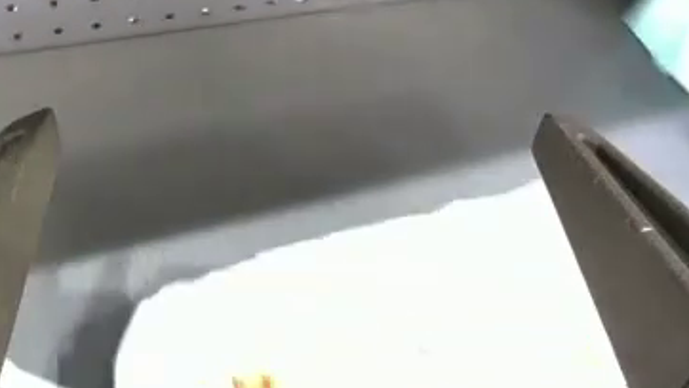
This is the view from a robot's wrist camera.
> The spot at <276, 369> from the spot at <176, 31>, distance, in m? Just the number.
0.295
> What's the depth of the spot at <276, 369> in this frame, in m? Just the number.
0.212
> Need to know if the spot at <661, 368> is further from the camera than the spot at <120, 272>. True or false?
False.
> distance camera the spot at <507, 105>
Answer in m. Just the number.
0.453
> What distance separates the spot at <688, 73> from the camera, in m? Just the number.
0.491
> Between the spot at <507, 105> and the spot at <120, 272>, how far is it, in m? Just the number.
0.283
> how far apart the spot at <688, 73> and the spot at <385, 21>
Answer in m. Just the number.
0.220
